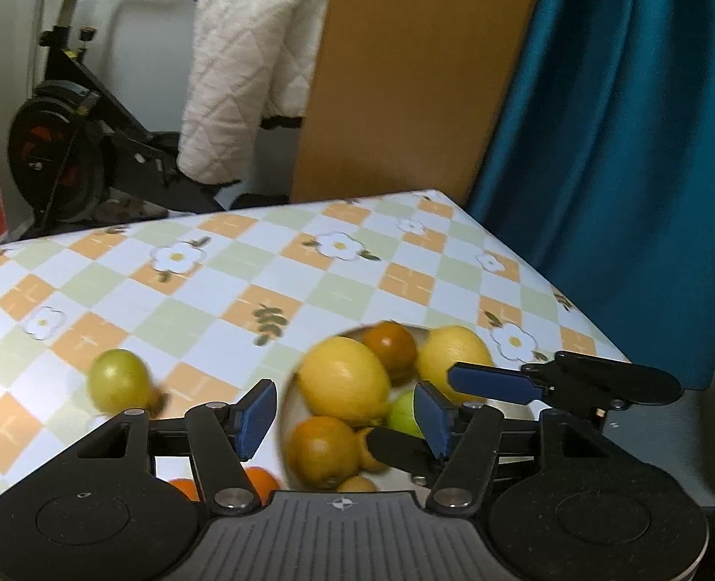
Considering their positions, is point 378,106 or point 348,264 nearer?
point 348,264

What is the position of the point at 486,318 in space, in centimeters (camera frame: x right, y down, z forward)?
(13.7, 2.9, 38.0)

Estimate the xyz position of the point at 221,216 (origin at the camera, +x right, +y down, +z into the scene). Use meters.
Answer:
(-0.164, -0.091, 0.427)

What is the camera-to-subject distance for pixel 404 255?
43.6 centimetres

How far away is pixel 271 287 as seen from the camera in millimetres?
347

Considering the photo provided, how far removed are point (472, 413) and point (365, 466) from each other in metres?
0.139

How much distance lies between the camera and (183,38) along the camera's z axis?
0.892m

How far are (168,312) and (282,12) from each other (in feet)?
1.917

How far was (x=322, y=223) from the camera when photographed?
454 mm

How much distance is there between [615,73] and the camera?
37.7 cm

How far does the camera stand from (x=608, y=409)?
0.139m

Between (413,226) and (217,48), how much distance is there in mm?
519

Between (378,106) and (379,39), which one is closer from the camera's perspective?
(379,39)

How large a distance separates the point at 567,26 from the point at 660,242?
36.1cm

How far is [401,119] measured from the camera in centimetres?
55.7

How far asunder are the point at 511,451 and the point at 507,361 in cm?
26.7

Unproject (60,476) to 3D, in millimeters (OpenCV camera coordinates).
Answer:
(-60, 37, 50)

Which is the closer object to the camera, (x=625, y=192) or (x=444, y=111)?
(x=625, y=192)

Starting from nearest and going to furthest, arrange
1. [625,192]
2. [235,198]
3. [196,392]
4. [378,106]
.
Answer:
[196,392], [625,192], [378,106], [235,198]

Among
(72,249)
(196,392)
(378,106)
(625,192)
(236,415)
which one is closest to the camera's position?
(236,415)

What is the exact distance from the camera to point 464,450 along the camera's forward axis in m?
0.076

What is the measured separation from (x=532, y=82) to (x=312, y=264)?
1.513ft

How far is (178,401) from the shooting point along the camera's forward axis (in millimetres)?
235
